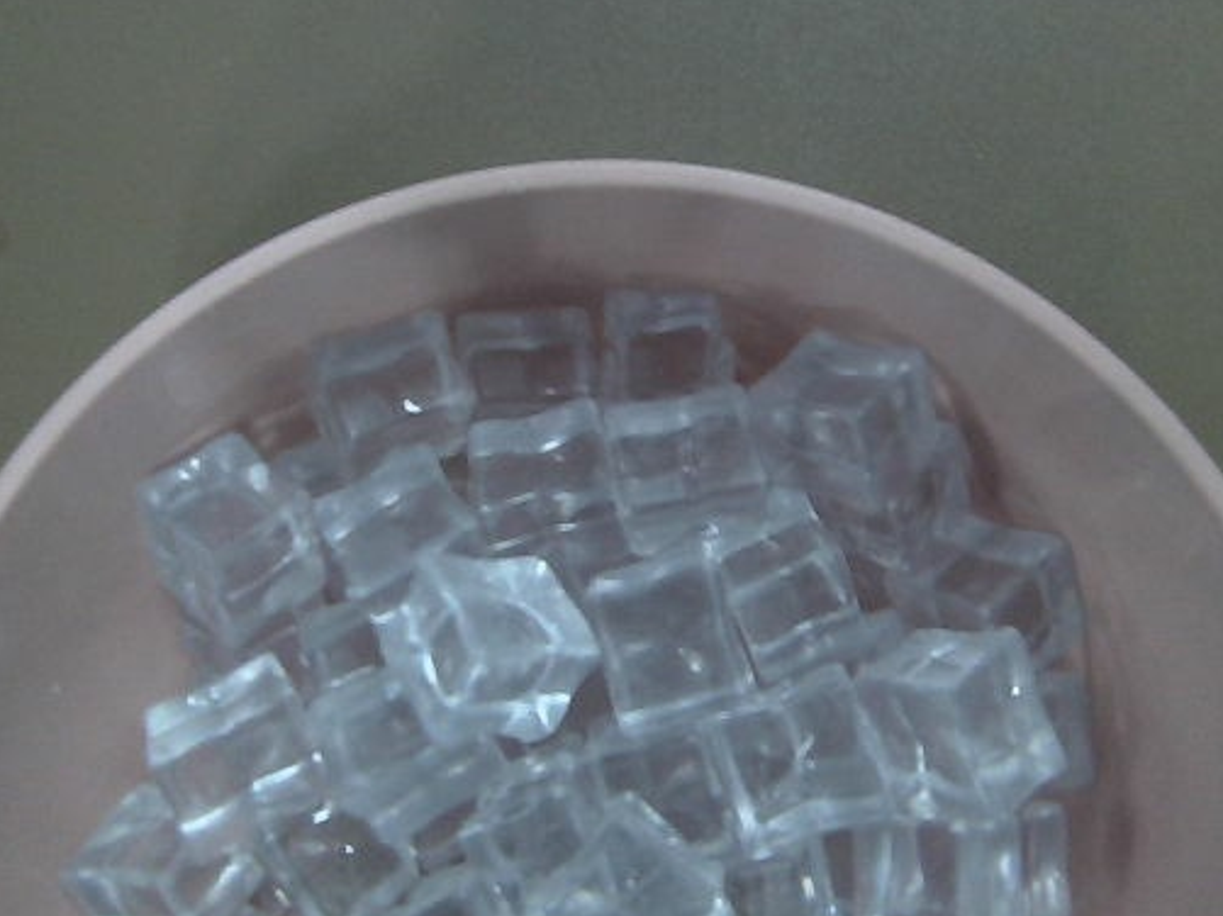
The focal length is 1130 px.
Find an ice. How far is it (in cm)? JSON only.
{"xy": [232, 763], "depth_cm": 18.5}
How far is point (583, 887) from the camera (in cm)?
17.3
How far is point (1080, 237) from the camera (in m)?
0.245
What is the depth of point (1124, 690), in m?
0.188
